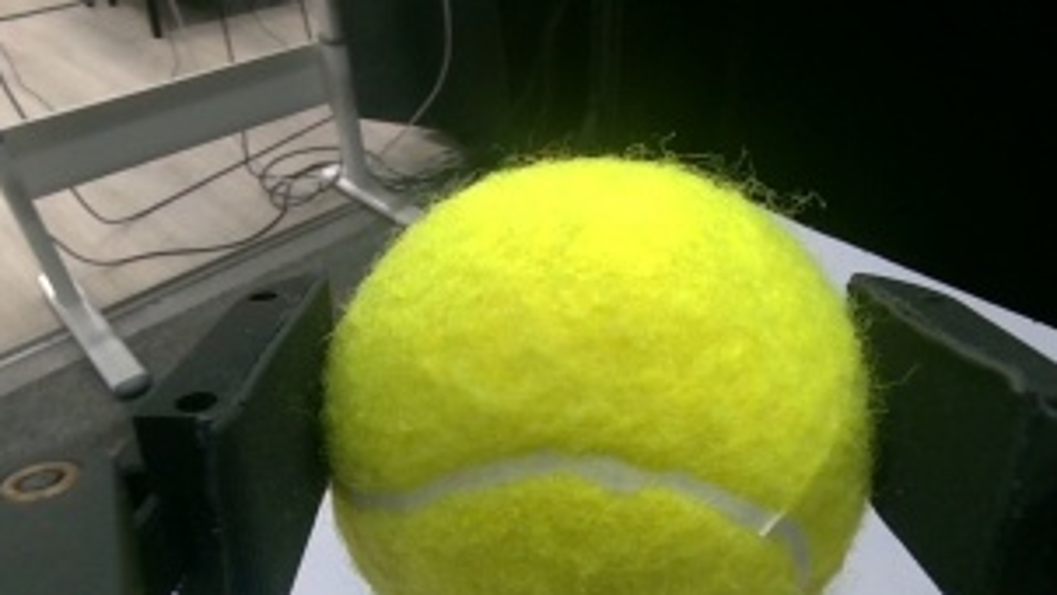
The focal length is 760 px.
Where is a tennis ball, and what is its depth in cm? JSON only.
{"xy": [596, 414], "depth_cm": 8.1}
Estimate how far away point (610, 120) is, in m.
1.586
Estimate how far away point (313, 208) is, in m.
2.059
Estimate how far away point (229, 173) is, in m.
2.223
